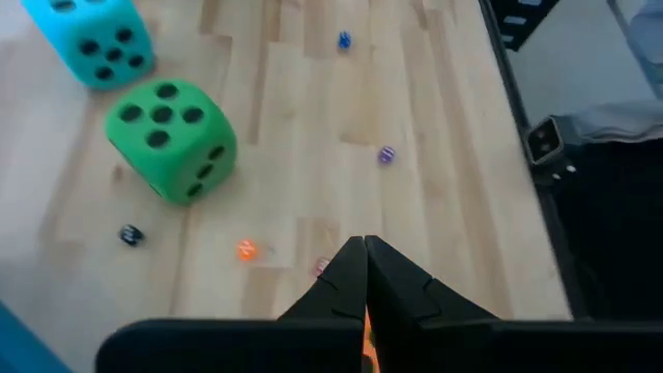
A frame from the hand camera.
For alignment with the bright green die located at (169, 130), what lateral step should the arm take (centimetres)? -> left 13.8
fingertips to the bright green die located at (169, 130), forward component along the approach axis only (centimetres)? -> 16.1
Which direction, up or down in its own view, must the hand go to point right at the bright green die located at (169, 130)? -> up
